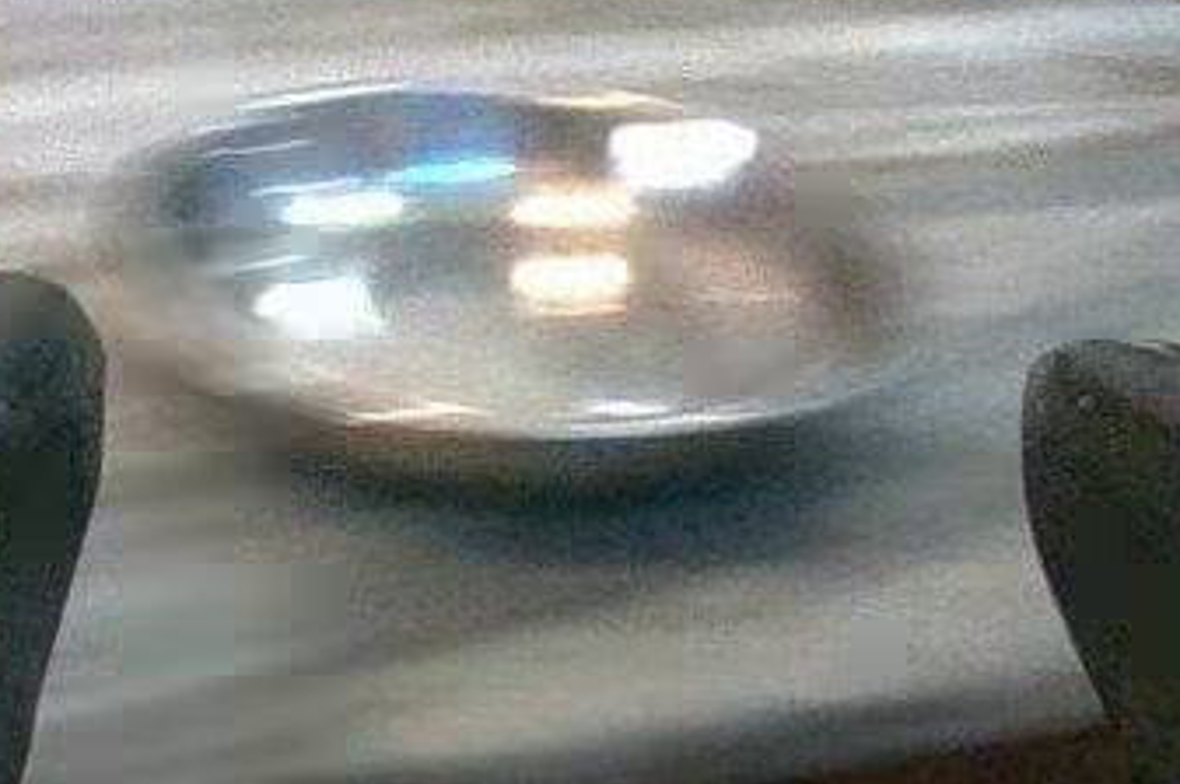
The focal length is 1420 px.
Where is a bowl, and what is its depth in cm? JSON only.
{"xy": [446, 285], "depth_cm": 30.5}
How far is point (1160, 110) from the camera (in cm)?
47.8
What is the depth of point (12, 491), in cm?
8.2
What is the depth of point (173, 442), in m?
0.254
